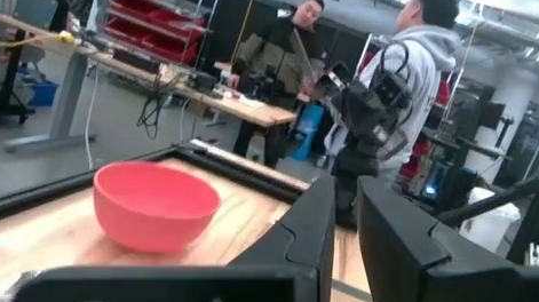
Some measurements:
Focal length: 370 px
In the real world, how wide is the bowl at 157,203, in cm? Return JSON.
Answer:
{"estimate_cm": 13.3}
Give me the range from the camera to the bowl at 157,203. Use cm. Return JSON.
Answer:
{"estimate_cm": 50.5}
